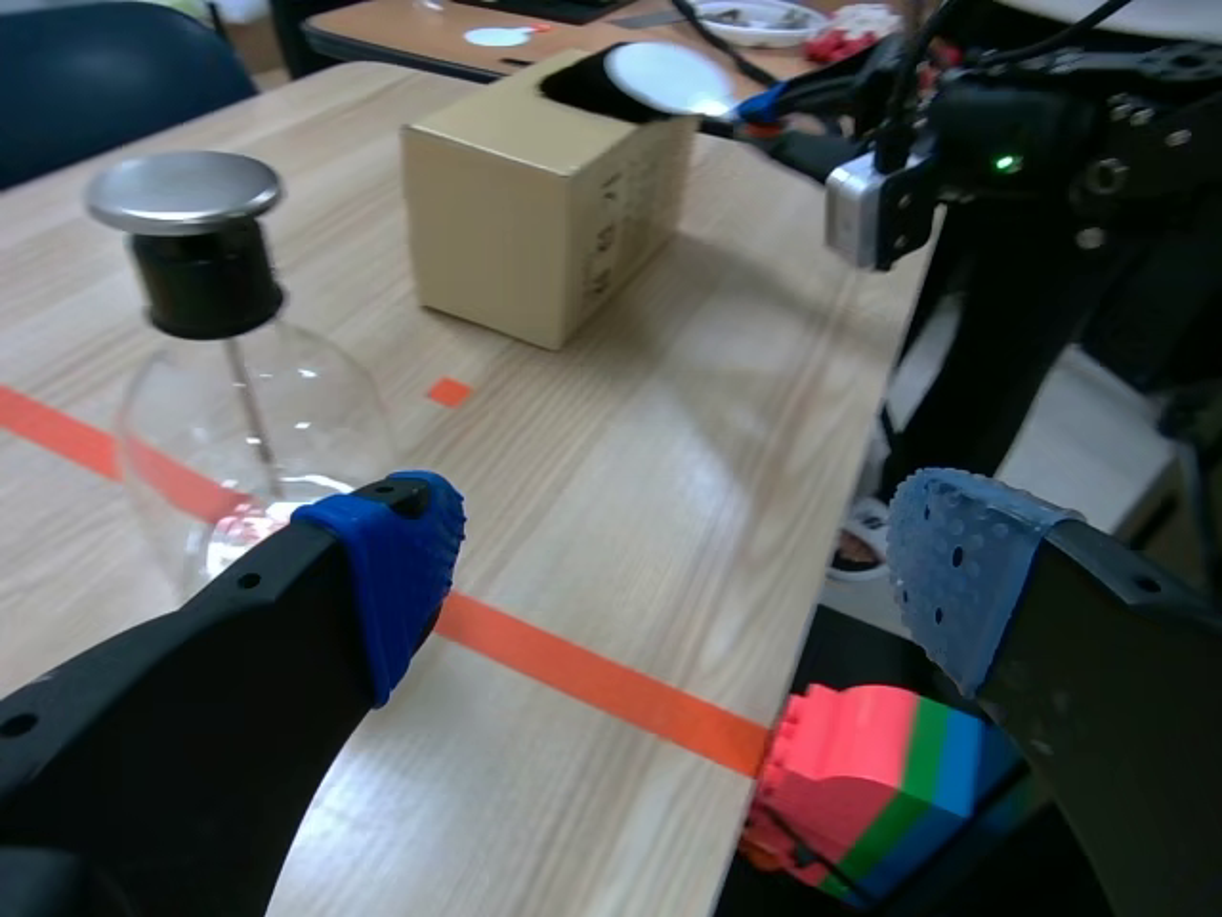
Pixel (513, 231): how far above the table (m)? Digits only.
0.066
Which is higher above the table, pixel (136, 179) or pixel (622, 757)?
pixel (136, 179)
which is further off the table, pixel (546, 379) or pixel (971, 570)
pixel (971, 570)
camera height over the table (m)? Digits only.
0.250
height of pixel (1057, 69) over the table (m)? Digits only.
0.162
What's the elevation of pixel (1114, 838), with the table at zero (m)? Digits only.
0.168
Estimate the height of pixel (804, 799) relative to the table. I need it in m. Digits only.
0.017
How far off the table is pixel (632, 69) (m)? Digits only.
0.119
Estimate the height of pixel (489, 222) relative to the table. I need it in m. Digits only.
0.068
